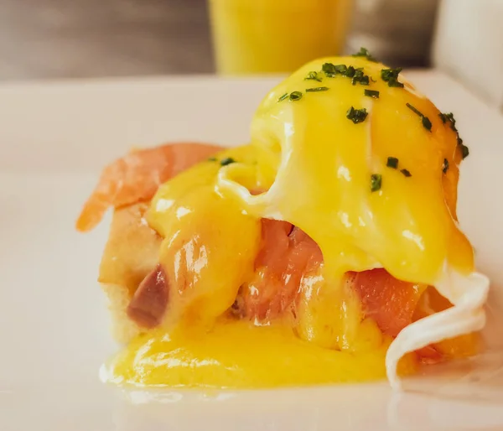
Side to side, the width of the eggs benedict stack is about 92 millimetres.
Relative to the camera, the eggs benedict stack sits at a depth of 225 millimetres.
